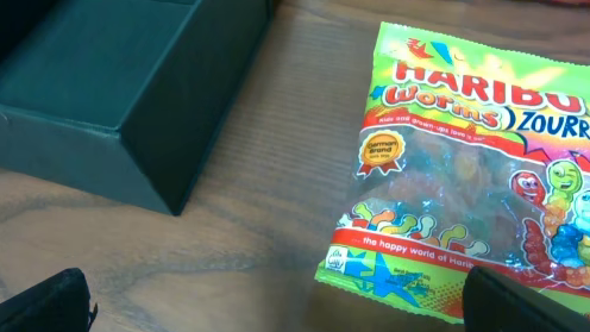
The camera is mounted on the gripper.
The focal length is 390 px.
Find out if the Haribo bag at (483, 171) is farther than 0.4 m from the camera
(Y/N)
N
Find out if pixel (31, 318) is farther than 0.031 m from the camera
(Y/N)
Y
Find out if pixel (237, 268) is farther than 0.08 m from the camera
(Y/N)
Y
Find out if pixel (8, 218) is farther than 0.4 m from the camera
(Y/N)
N
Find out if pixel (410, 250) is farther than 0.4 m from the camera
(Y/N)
N
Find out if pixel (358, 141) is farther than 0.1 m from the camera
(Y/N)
Y
